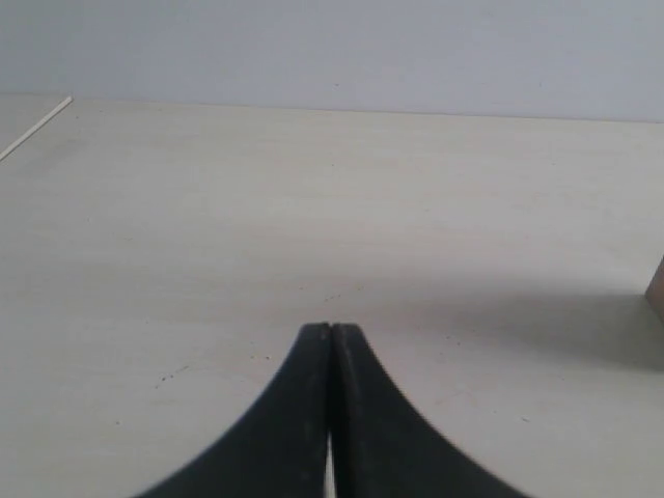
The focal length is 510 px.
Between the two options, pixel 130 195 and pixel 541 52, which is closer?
pixel 130 195

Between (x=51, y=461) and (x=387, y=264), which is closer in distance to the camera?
(x=51, y=461)

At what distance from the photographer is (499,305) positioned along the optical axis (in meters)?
0.379

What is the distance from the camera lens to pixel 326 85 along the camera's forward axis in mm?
653

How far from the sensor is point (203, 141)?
1.929 ft

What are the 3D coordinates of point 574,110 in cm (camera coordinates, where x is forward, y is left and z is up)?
(65.3, -30.9, 14.6)

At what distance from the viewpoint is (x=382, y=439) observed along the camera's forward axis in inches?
2.83

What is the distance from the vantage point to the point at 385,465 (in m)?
0.065

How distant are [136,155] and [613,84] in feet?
1.869

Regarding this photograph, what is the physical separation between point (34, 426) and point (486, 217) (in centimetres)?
38.1

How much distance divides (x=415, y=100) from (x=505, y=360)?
0.406 meters

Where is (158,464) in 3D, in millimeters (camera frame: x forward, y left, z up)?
(277, 92, -128)

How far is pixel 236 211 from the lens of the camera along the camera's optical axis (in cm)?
47.3

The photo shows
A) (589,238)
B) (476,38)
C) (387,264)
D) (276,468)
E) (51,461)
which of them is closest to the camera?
(276,468)

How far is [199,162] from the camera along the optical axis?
54.7cm

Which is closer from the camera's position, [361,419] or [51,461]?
[361,419]

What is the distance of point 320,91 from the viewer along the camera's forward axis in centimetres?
65.9

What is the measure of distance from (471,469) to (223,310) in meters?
0.320

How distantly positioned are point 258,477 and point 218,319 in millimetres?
312

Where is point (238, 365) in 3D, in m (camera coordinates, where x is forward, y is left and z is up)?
(0.330, 0.059, -0.090)

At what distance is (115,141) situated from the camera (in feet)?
1.916

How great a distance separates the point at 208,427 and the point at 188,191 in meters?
0.263

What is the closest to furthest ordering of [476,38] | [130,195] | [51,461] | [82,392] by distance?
[51,461] < [82,392] < [130,195] < [476,38]
